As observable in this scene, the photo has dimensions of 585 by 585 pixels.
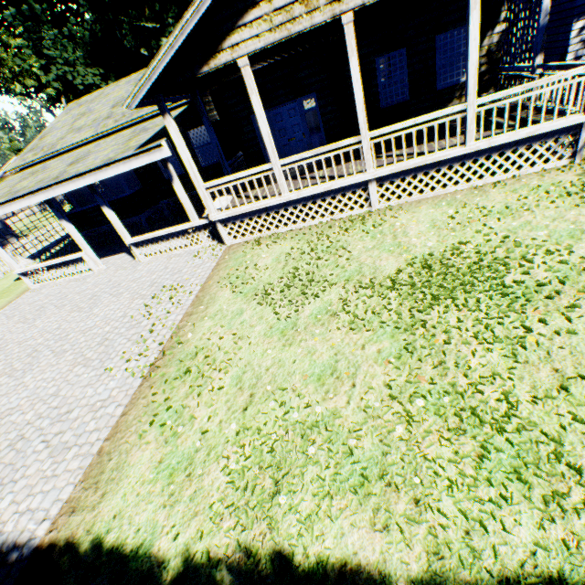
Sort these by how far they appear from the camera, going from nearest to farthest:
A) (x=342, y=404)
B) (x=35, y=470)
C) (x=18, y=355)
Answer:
(x=342, y=404)
(x=35, y=470)
(x=18, y=355)

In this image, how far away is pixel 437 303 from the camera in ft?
16.1

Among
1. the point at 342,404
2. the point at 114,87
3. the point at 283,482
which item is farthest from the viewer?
the point at 114,87

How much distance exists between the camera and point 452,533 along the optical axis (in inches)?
104

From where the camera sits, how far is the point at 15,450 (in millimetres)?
5176

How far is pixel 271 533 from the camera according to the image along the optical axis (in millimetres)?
3051

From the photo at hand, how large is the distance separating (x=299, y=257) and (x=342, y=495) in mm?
5636

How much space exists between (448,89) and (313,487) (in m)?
13.4

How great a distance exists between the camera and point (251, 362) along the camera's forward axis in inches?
203

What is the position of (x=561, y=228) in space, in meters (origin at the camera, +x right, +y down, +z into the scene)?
(5.09, -1.20, 5.54)

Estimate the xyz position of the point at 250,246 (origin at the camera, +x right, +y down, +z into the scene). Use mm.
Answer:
(-1341, -1488, 9430)

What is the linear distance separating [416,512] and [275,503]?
1456 millimetres

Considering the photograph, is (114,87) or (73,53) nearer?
(114,87)

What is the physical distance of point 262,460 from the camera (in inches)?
145

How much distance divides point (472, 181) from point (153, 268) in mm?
10480

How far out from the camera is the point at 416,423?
11.5 feet

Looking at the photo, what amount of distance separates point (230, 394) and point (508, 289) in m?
4.81

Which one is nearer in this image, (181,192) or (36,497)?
(36,497)

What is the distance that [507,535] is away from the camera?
253cm

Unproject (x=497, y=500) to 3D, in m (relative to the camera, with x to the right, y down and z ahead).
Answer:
(1.91, 1.94, 2.72)

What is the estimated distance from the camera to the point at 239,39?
676cm

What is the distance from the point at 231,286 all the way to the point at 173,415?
3.51m

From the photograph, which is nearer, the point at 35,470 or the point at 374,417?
the point at 374,417
